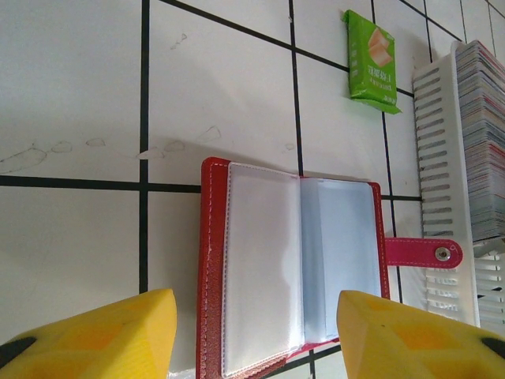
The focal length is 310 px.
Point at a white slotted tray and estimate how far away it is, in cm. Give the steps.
Pixel: (451, 294)
Endpoints: (420, 187), (466, 184)
Span in pixels = sqrt((466 - 420)**2 + (187 - 184)**2) = 46 px
Physical span ~ 3.8 cm
Distance = focal length * physical span / span in pixels = 310 * 3.8 / 46 = 25.6 cm
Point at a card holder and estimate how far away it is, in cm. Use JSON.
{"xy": [288, 240], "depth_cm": 17.1}
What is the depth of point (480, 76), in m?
0.25
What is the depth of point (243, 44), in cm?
18.8
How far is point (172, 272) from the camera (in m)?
0.15
